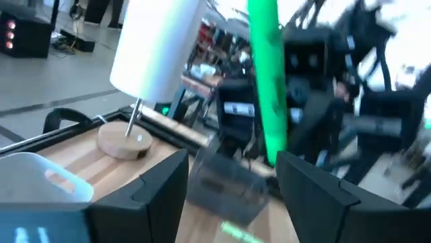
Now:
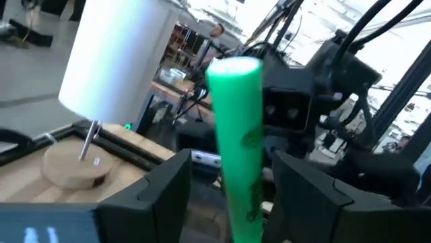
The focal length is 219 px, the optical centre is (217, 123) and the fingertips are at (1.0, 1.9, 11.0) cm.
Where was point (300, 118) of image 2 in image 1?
[319, 64]
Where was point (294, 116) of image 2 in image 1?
[315, 64]
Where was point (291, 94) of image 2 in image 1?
[311, 45]
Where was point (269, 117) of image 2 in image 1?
[293, 68]
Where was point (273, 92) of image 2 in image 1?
[295, 46]
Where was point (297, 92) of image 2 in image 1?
[315, 41]
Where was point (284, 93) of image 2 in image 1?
[304, 45]
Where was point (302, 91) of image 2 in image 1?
[318, 40]
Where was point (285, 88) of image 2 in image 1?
[304, 40]
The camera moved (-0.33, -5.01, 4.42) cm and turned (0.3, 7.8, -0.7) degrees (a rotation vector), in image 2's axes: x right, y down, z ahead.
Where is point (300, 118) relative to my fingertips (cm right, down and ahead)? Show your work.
In image 1: (319, 64)
Lens distortion: small
Corrected for the turn = (319, 64) rotated by (-0.3, -7.8, 0.7) degrees = (285, 69)
Shift in y = 69 − 118 = -49 px
Pixels from centre = 69 − 123 = -54 px
Depth = (focal length × move down − pixels from centre × move ahead) ÷ shift = (219 × (-5.01) − (-54) × 4.42) ÷ (-49) = (-1097.19 − (-238.68)) ÷ (-49) = -858.51 ÷ (-49) = 17.5 cm
Right of the camera = (x − centre x) × depth ÷ focal length = (300 − 217) × 17.5 ÷ 219 = 6.6 cm
Down from the camera = (y − centre y) × depth ÷ focal length = (118 − 123) × 17.5 ÷ 219 = -0.4 cm
Offset = (right, down, depth) − fingertips = (6.6, -0.4, 17.5) − (1.0, 1.9, 11.0) = (5.6, -2.3, 6.5) cm
Would closing now pinch that exact spot? no
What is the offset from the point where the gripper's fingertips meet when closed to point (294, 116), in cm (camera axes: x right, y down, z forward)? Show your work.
In image 1: (315, 64)
Lens distortion: small
Corrected for the turn = (315, 64) rotated by (-0.3, -7.8, 0.7) degrees = (282, 69)
Shift in y = 69 − 116 = -47 px
Pixels from centre = 69 − 123 = -54 px
Depth = (focal length × move down − pixels from centre × move ahead) ÷ shift = (219 × (-5.01) − (-54) × 4.42) ÷ (-47) = (-1097.19 − (-238.68)) ÷ (-47) = -858.51 ÷ (-47) = 18.3 cm
Right of the camera = (x − centre x) × depth ÷ focal length = (294 − 217) × 18.3 ÷ 219 = 6.4 cm
Down from the camera = (y − centre y) × depth ÷ focal length = (116 − 123) × 18.3 ÷ 219 = -0.6 cm
Offset = (right, down, depth) − fingertips = (6.4, -0.6, 18.3) − (1.0, 1.9, 11.0) = (5.4, -2.5, 7.3) cm
Would closing now pinch that exact spot? no
